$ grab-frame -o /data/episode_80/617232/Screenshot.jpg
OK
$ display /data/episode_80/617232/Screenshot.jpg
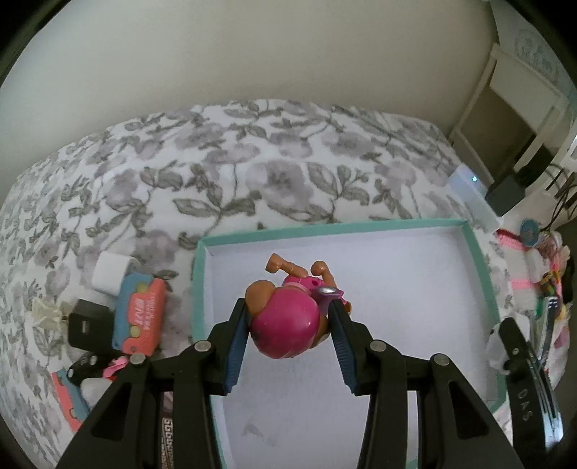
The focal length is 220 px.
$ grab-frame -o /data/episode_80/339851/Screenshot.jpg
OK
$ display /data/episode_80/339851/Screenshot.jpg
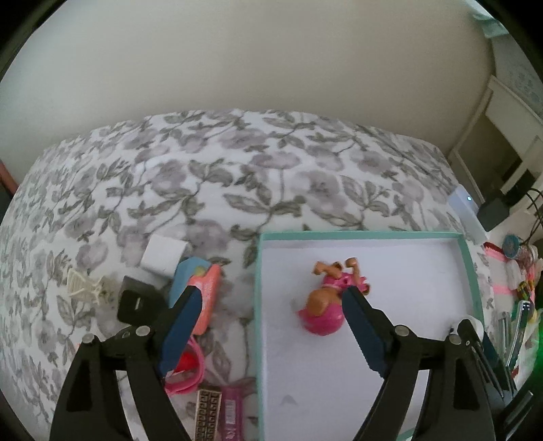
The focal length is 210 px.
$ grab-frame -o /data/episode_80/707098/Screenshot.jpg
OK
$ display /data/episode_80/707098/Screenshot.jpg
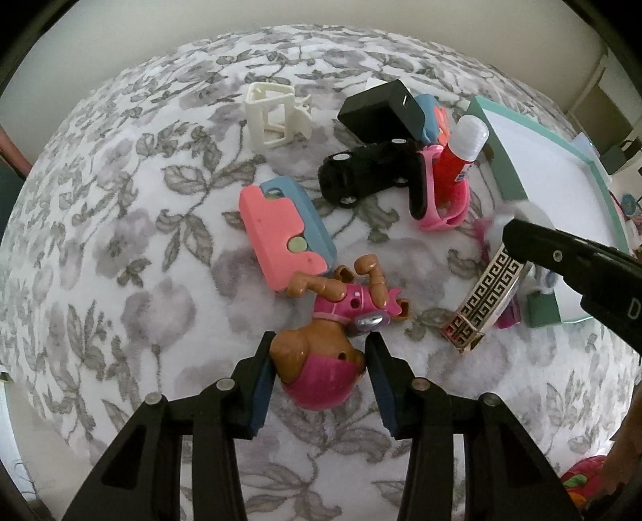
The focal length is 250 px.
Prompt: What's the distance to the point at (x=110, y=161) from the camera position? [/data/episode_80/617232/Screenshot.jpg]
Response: About 25.5cm

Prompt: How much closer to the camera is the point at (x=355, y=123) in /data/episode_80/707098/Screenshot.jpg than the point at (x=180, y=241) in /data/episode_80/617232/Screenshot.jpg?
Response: 4.7cm

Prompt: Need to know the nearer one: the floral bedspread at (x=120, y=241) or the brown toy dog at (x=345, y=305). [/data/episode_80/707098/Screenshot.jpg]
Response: The brown toy dog

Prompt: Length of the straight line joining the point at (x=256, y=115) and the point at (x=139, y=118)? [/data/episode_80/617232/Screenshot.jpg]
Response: About 24.5cm

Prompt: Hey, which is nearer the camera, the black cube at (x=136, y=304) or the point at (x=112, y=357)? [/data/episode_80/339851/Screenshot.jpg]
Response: The point at (x=112, y=357)

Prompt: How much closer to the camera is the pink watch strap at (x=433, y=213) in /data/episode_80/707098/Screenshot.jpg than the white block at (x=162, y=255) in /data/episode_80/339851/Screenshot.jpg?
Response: 5.1cm

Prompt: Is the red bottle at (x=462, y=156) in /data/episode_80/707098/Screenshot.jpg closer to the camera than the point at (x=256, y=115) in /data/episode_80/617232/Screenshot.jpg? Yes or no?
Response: Yes

